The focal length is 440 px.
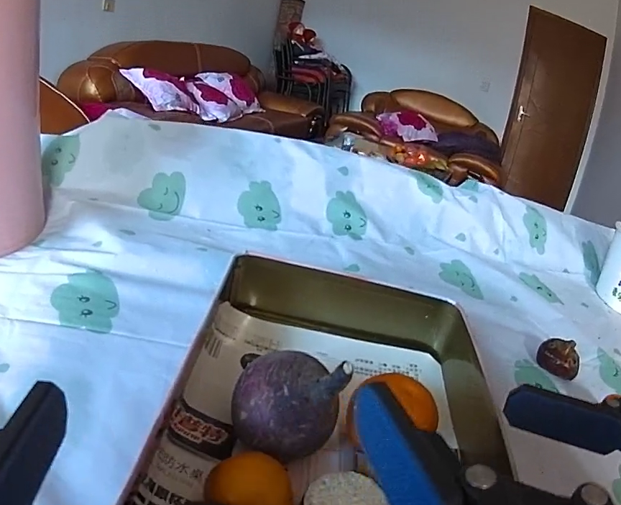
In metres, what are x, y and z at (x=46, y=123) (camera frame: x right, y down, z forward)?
(-0.685, -0.359, 0.982)

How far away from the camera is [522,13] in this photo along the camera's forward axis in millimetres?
3562

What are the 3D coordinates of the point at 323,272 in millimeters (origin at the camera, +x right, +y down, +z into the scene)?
(8, 12, 271)

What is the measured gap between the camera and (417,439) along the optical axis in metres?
0.092

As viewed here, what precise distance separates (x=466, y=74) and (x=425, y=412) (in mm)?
4487

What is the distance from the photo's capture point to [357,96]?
443.9 cm

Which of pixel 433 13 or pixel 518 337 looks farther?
pixel 433 13

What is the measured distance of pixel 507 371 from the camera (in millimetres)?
302

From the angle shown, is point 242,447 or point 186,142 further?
point 186,142

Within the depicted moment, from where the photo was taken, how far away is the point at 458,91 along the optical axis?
405.9 centimetres

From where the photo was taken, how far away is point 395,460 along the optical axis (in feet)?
0.301

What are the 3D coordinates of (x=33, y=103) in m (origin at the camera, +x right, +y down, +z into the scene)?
(-0.207, -0.120, 0.276)

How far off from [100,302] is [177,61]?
3.005 metres

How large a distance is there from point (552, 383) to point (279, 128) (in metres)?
2.976

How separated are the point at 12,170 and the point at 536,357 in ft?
1.437

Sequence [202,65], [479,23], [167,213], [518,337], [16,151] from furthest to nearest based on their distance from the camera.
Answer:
[479,23] → [202,65] → [167,213] → [518,337] → [16,151]

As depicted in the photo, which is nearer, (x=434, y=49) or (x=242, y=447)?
(x=242, y=447)

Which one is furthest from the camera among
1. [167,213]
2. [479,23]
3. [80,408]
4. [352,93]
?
[352,93]

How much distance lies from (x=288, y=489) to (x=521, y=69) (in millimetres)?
4649

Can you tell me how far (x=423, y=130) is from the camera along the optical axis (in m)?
3.533

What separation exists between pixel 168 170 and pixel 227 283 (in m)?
0.214

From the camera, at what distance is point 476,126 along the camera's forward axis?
3.795 meters

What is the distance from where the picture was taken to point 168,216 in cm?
38.2
